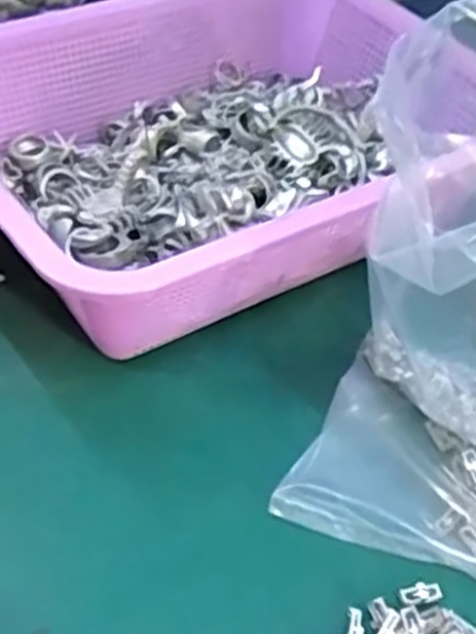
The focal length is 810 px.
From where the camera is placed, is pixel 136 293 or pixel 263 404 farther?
pixel 263 404

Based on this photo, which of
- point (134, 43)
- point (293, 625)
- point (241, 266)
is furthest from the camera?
point (134, 43)

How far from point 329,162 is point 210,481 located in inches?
7.90

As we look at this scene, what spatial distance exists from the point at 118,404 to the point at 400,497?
135 mm

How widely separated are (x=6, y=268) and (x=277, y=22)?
0.249 m

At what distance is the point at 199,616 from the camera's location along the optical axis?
1.019ft

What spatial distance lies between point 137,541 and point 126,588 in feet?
0.069

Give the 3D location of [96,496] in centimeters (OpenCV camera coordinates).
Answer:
(-6.1, 7.7, 34.4)

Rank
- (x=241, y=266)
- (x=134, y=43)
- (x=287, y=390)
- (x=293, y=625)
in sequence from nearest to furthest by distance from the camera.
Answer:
1. (x=293, y=625)
2. (x=241, y=266)
3. (x=287, y=390)
4. (x=134, y=43)

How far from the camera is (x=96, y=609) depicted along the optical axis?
1.016 feet

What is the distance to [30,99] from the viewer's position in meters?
0.475

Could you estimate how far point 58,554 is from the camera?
325mm

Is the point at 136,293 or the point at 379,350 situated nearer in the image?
the point at 136,293

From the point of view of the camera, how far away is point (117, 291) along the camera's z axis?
0.318 meters

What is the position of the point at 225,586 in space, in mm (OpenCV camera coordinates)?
(-5, 108, 319)

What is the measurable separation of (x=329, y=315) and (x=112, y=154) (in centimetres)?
16.0

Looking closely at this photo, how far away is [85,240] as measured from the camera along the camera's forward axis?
40.1cm

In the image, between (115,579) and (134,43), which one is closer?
(115,579)

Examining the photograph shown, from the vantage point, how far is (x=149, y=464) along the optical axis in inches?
14.02

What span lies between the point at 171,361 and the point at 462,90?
0.233 metres

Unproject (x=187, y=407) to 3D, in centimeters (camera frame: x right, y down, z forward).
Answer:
(-2.4, 4.3, 38.2)

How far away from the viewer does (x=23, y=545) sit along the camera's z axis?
1.072 ft

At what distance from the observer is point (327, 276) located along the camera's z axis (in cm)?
45.3
